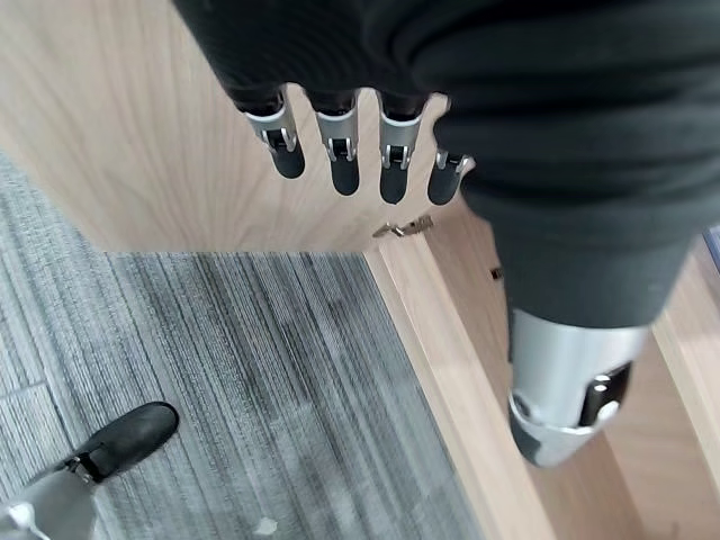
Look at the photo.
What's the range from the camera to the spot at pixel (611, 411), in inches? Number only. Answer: 3.0
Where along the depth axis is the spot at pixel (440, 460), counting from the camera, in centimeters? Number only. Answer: 69.4
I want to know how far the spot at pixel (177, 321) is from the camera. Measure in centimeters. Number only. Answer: 55.6
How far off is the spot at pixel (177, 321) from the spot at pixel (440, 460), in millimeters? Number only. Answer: 542
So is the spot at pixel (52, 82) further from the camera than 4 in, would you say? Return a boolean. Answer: true
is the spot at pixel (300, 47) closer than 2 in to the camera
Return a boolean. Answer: false
